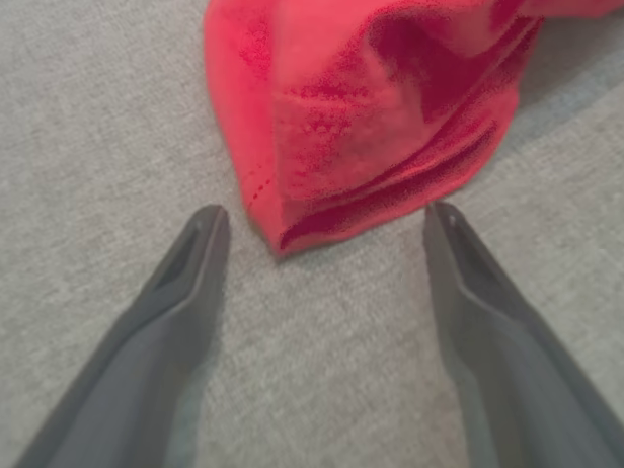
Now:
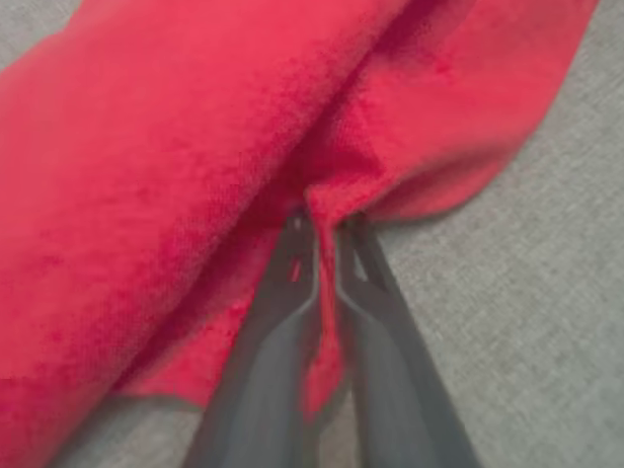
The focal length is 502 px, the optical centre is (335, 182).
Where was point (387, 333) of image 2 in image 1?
on the gripper
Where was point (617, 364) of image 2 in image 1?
out of view
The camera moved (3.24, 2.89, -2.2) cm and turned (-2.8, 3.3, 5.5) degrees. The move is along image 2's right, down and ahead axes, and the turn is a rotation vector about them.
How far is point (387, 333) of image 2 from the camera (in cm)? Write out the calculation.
In image 1: it moves with the camera, so can't triangulate
Depth by eye ≈ 7.1 cm
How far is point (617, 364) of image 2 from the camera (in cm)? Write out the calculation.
In image 1: out of view, so can't triangulate
Depth by eye ≈ 9.9 cm
